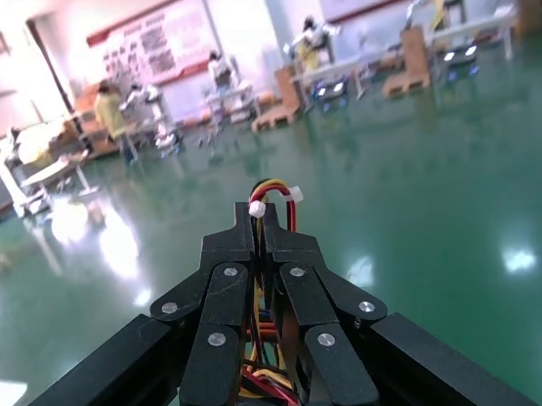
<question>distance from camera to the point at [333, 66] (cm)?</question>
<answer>699</answer>
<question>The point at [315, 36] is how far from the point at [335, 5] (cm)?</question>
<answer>66</answer>
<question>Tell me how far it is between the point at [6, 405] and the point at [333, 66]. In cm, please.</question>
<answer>661</answer>
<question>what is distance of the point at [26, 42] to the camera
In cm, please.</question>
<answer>788</answer>
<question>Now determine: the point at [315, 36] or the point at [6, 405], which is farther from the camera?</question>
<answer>point at [315, 36]</answer>
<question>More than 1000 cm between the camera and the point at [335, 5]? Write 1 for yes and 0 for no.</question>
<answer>0</answer>
